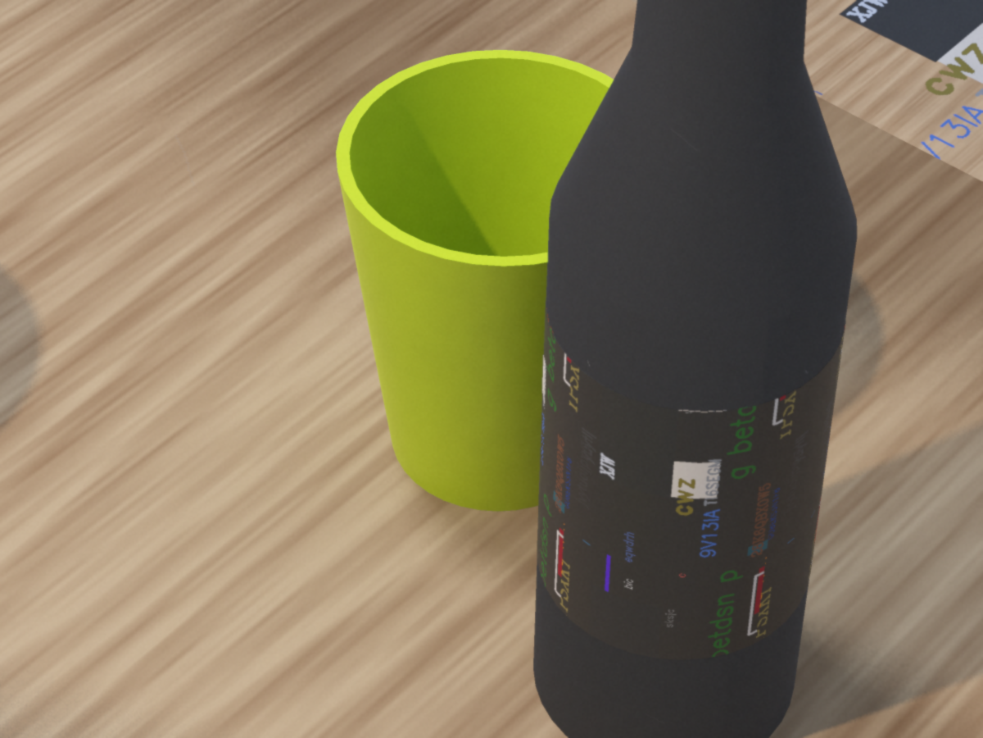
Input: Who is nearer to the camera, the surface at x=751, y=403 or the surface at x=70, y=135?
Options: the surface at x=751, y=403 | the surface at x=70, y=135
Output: the surface at x=751, y=403
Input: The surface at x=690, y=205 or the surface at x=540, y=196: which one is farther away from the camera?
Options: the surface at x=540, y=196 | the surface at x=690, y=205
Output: the surface at x=540, y=196
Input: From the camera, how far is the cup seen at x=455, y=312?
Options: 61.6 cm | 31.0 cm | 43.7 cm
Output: 61.6 cm
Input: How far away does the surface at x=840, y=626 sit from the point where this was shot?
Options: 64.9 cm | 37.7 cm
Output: 64.9 cm
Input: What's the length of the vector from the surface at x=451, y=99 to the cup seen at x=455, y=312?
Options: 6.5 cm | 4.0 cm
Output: 6.5 cm
